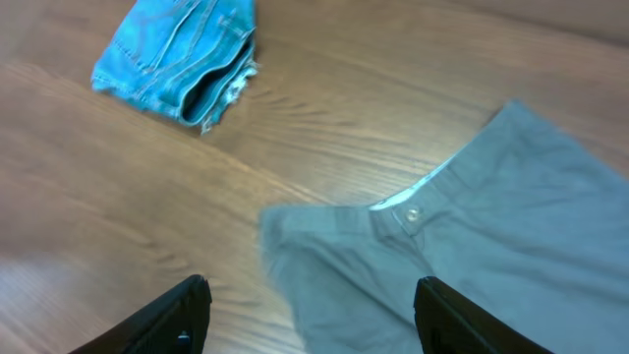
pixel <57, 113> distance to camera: 0.550 m
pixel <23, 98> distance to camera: 0.570 m
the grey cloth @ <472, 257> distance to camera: 0.398 m
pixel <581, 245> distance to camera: 0.384 m
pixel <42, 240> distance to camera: 0.489 m
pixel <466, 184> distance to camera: 0.422 m
